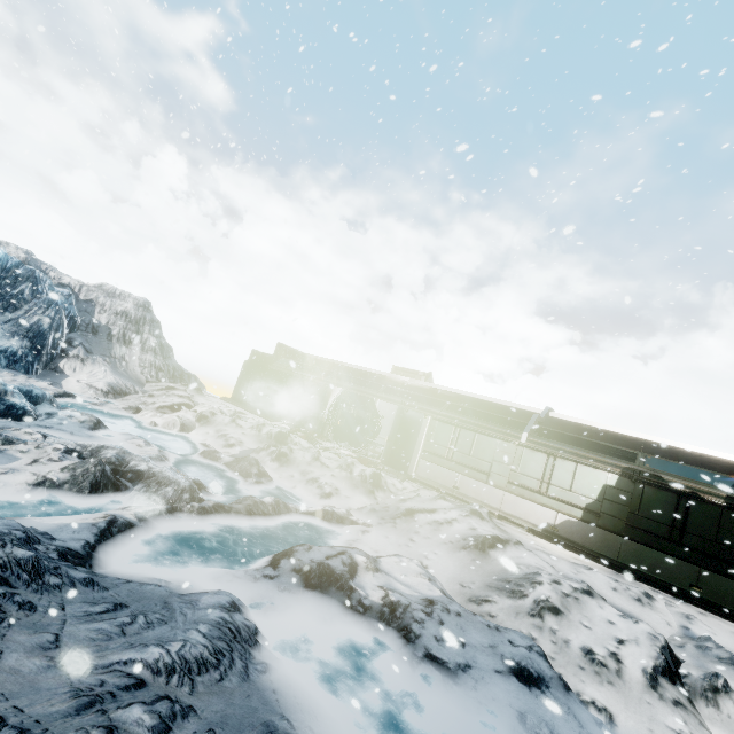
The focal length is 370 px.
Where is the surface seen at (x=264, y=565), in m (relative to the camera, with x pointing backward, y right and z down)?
(-6.66, -1.86, 3.61)

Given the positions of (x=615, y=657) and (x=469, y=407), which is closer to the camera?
(x=615, y=657)

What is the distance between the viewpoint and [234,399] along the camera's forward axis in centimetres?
2411

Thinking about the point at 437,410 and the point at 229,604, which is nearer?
the point at 229,604

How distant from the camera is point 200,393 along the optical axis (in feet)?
72.4

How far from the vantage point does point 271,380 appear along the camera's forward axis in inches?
888

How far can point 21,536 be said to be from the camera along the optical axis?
3768 mm

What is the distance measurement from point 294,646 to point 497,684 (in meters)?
3.10

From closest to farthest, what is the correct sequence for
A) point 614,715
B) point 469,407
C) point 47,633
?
point 47,633, point 614,715, point 469,407

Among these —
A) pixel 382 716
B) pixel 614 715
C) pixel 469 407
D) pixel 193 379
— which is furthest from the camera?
pixel 193 379

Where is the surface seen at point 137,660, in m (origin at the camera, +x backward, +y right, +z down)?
(-3.28, -2.05, 2.62)

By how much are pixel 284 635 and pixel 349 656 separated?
101 cm

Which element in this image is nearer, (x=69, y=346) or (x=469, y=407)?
(x=469, y=407)

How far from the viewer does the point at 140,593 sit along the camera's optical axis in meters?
4.70

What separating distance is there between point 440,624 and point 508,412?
11716 mm

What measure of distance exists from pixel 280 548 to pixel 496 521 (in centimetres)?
825

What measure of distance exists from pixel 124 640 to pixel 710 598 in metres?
13.7

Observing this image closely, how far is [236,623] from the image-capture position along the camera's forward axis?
4695mm

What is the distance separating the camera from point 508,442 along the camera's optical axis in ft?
45.4

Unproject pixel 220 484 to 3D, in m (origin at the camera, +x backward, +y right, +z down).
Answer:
(-11.20, -4.46, 3.59)

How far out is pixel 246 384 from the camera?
78.2ft

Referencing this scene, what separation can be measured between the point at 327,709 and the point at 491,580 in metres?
5.36

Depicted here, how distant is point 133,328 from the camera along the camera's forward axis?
22797mm
